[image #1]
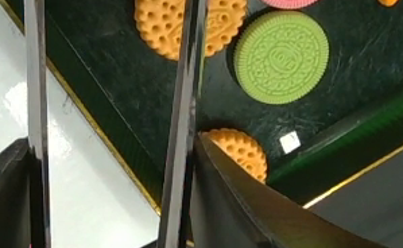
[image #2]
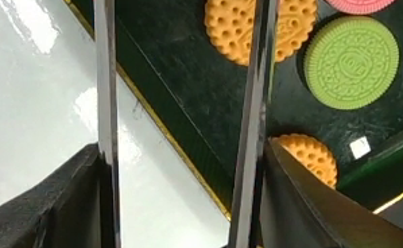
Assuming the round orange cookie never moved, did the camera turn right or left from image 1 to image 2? left
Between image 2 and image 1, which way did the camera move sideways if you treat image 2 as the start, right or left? right
